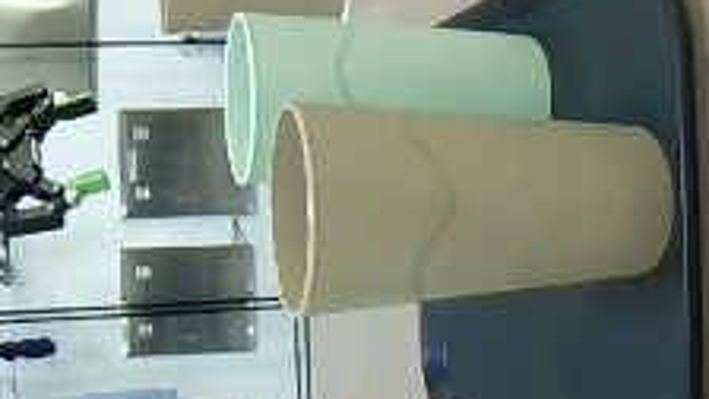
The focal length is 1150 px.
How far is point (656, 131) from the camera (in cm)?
47.7
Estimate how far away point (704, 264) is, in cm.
45.5
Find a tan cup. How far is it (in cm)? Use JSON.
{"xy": [403, 207], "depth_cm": 42.6}
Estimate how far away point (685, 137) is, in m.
0.447
